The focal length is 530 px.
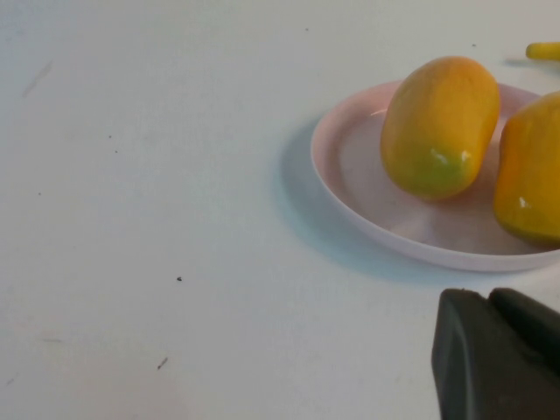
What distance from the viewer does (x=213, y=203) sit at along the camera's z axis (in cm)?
33.4

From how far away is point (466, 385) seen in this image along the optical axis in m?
0.073

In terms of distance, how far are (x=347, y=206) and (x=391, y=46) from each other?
261mm

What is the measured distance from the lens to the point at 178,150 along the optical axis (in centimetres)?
37.8

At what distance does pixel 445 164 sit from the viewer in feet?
0.912

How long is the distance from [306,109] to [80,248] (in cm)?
20.4

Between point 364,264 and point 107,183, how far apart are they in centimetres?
17.7

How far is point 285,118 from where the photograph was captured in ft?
1.339

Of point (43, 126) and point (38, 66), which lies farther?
point (38, 66)

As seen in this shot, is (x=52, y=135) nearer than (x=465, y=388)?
No

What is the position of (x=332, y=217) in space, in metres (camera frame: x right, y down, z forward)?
(0.034, -0.003, 0.323)

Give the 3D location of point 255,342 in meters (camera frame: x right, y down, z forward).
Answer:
(-0.010, 0.058, 0.256)

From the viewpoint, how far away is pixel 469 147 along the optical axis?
0.278m

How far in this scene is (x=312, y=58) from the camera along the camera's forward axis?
19.07 inches

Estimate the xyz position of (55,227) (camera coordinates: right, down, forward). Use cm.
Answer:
(-13.2, 0.3, 32.0)

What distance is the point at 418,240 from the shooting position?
30.3 centimetres

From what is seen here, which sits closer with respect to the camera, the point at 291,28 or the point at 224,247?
the point at 224,247

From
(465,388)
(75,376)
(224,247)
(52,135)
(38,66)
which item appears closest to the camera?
(465,388)

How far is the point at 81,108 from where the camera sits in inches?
16.65

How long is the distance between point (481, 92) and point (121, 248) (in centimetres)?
22.4

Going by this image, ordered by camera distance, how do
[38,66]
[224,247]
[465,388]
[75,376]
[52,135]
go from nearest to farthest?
[465,388] < [75,376] < [224,247] < [52,135] < [38,66]

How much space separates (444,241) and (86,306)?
19.7 cm

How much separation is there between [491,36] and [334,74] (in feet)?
0.563
